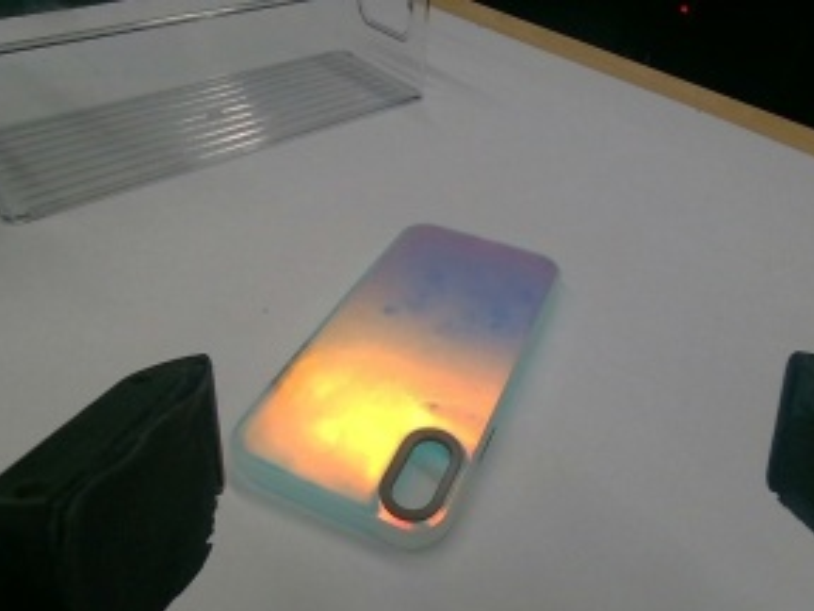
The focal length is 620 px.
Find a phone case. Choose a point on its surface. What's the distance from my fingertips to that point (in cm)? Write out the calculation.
Where the fingertips would meet: pixel (487, 386), depth ≈ 11.2 cm
Phone case: pixel (363, 431), depth ≈ 20.0 cm
Ahead = object depth - fingertip depth = 20.0 - 11.2 = 8.8 cm
Right of the fingertips ≈ -3.3 cm
Down from the fingertips ≈ 2.1 cm
Total distance = √(ahead² + right² + down²) = √(8.8² + (-3.3)² + 2.1²) = 9.6 cm
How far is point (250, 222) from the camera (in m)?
0.286
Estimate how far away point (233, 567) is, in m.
0.170
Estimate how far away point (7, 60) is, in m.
0.256
